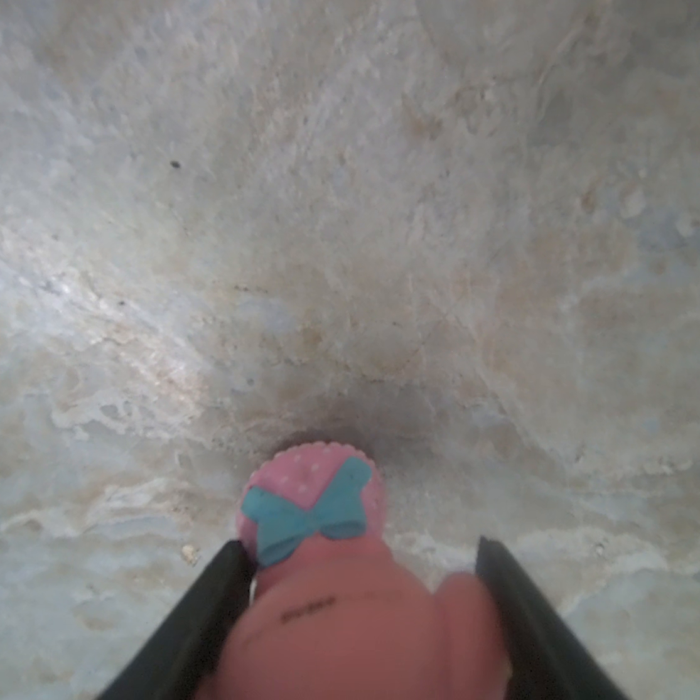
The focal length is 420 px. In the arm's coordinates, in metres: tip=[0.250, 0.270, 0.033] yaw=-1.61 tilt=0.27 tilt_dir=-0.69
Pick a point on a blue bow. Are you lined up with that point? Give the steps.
Blue bow: pixel (314, 520)
Going straight down, the gripper lands at: (358, 503)
Gap right in the image ≈ -0.012 m
Gap up in the image ≈ 0.016 m, after correcting for the viewing angle (in raw pixels, the point is below the landing spot)
Image right, in the arm's axes = (cos(yaw), sin(yaw)) = (cos(-1.61), sin(-1.61)) = (-0.039, -0.999)
Image up, in the arm's axes = (-sin(yaw), cos(yaw)) = (0.999, -0.039)
Move = gap right × image right + gap up × image up = -0.012 × (-0.039, -0.999) + 0.016 × (0.999, -0.039) = (0.016, 0.011) m
Target = tip + move = (0.250, 0.270) + (0.016, 0.011) = (0.266, 0.281) m
Distance to move = √(0.016² + 0.011²) = 0.019 m
Lined up (within 0.02 m)? 0.019 < 0.02, so yes
